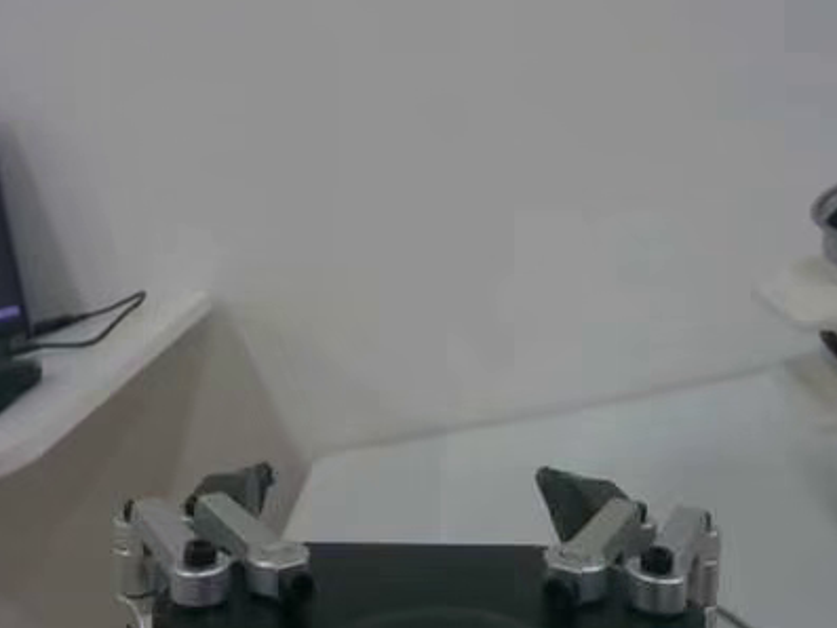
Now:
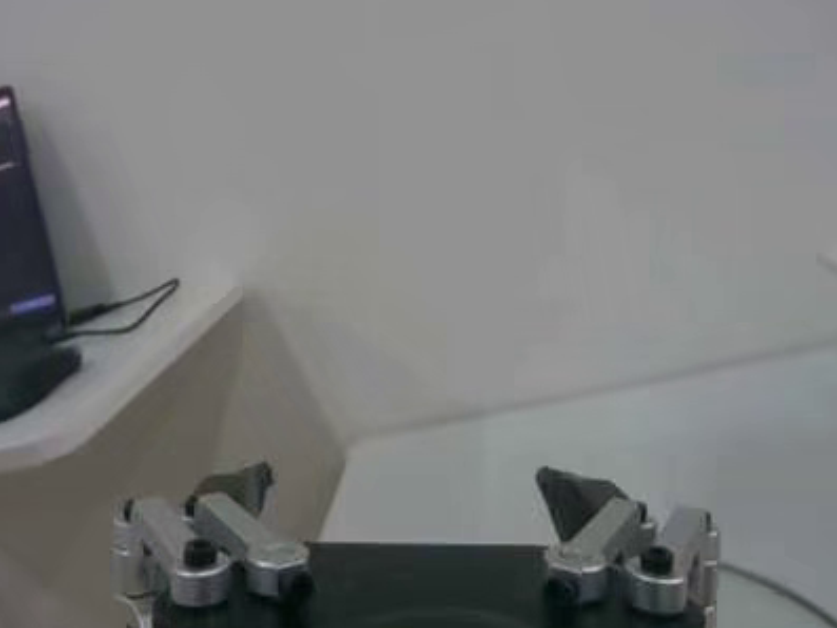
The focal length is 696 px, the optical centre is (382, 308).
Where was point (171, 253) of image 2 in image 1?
[136, 266]
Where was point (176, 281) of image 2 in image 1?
[142, 294]
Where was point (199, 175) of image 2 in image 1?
[167, 191]
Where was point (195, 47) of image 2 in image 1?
[165, 65]
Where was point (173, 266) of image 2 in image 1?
[139, 279]
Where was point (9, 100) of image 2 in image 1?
out of view
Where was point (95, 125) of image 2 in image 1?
[65, 138]
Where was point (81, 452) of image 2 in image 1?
[43, 462]
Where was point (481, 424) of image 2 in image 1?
[441, 441]
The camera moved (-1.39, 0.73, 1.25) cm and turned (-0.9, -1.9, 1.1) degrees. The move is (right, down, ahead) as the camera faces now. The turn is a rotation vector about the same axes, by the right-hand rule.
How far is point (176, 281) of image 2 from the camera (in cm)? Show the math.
Match in image 1: (142, 294)
Lens distortion: small
Corrected for the turn = (142, 294) rotated by (0.9, 1.9, -1.1) degrees = (167, 288)
Shift in x = 167 - 176 = -9 px, too small to triangulate
Estimated depth ≈ 73.7 cm
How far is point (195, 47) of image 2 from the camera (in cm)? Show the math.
Match in image 1: (165, 65)
Lens distortion: small
Corrected for the turn = (165, 65) rotated by (0.9, 1.9, -1.1) degrees = (184, 59)
Shift in y = 59 - 47 = 12 px
Pixels from centre = 59 - 308 = -249 px
Depth = (focal length * move down - pixels from centre * move ahead) / shift = (696 * 0.73 - (-249) * 1.25) / 12 = (508.08 - (-311.25)) / 12 = 819.33 / 12 = 68.3 cm
